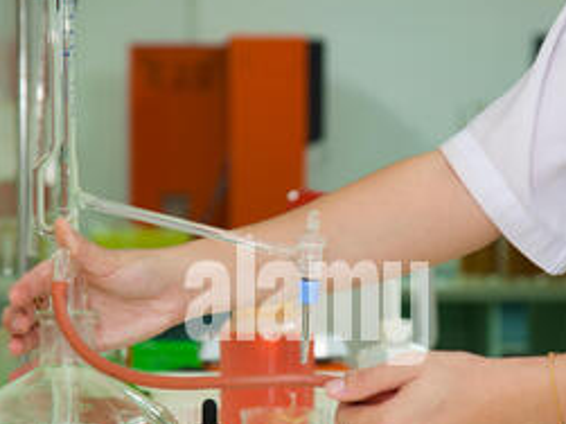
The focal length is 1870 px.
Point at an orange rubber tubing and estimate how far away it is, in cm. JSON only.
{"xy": [163, 377], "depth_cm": 113.6}
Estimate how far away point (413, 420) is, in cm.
118.1
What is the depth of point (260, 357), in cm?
167.4
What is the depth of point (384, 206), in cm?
150.5
